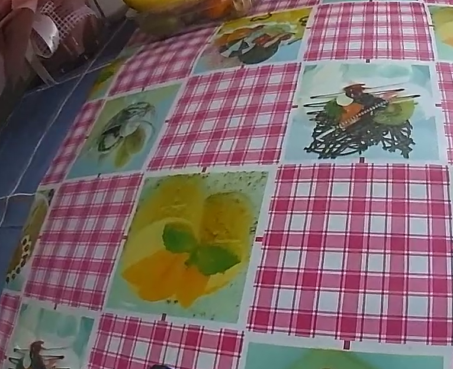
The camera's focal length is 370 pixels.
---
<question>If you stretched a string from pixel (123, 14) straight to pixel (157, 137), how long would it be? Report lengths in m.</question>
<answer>0.400 m</answer>
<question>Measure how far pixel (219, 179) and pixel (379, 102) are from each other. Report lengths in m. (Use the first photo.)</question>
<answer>0.140 m</answer>
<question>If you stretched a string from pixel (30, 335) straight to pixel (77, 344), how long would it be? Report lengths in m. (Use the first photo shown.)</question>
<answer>0.069 m</answer>
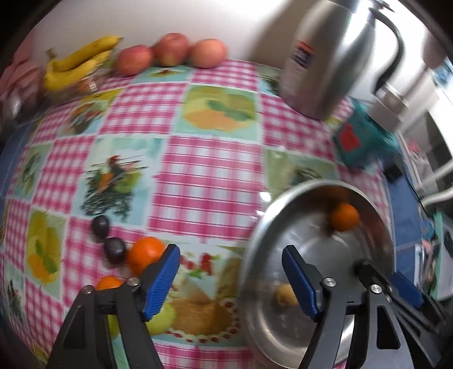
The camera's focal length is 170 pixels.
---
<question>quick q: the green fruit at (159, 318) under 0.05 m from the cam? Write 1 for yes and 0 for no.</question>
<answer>0</answer>
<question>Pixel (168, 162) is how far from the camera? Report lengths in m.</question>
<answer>0.193 m</answer>
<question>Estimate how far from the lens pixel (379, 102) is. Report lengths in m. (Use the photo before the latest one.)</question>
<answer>0.270 m</answer>
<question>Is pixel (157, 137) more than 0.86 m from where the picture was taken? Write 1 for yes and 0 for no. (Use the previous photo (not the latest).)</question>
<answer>0</answer>
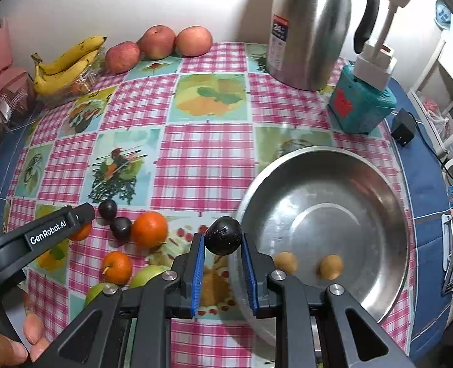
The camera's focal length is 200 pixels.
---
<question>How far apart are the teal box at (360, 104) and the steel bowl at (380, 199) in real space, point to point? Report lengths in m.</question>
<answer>0.125 m</answer>
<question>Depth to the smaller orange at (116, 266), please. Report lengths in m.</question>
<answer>0.163 m</answer>
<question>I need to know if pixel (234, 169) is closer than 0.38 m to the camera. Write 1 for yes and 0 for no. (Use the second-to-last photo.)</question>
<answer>1</answer>
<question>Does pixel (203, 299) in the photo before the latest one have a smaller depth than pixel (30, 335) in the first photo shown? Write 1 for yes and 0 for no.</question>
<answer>1</answer>
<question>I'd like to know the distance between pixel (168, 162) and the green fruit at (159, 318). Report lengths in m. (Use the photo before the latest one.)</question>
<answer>0.164 m</answer>
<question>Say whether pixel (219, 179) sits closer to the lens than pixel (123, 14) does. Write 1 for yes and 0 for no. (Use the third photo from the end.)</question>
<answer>1</answer>
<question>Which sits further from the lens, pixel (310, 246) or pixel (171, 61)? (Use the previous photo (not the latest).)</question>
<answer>pixel (171, 61)</answer>
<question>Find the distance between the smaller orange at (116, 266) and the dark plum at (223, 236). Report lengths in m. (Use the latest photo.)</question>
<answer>0.133 m</answer>
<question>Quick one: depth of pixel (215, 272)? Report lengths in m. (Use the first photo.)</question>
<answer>0.237 m</answer>
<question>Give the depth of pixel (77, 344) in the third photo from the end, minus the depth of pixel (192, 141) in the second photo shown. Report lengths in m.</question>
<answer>0.045 m</answer>
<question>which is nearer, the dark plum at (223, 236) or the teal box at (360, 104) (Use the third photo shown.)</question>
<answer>the dark plum</answer>
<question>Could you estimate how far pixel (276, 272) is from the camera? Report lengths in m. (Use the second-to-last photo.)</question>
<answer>0.168 m</answer>
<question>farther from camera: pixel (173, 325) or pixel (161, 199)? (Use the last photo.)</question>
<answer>pixel (161, 199)</answer>
